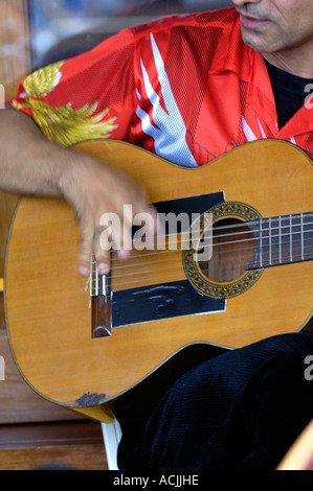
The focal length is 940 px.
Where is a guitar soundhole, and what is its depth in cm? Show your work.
Pixel: (228, 251)
Edge pixels: (218, 282), (239, 219)
Span in pixels = √((239 - 218)² + (282 - 219)²) = 66 px
Physical span ≈ 8.8 cm
Depth = focal length × physical span / span in pixels = 940 × 8.8 / 66 = 125.3 cm
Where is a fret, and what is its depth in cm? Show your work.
Pixel: (303, 237)
Edge pixels: (302, 213), (303, 259)
Span in pixels = √((303 - 302)² + (259 - 213)²) = 46 px
Physical span ≈ 5.8 cm
Depth = focal length × physical span / span in pixels = 940 × 5.8 / 46 = 118.5 cm
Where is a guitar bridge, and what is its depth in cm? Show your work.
Pixel: (99, 302)
Edge pixels: (93, 256), (103, 336)
Span in pixels = √((103 - 93)² + (336 - 256)²) = 81 px
Physical span ≈ 10.9 cm
Depth = focal length × physical span / span in pixels = 940 × 10.9 / 81 = 126.5 cm
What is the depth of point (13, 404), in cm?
153.7
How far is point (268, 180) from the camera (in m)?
1.217
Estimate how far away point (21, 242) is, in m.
1.306
